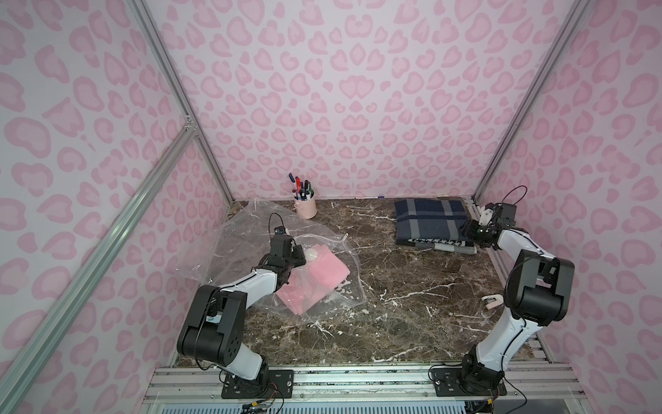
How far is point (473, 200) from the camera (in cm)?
125.4
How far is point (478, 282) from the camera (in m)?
0.957
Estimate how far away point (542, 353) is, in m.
0.821
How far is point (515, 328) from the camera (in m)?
0.553
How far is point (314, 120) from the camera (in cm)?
98.7
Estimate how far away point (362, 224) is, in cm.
113.6
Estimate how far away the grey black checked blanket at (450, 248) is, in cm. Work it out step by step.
Edges: (424, 247), (477, 250)
True size ≈ 20.2 cm
Size in pixels = √((477 - 424)² + (250 - 247)²) = 53 px
Focal length ≈ 260 px
Distance from the camera = focal length × true size / size in pixels = 260 × 20.2 / 53 = 99.1 cm
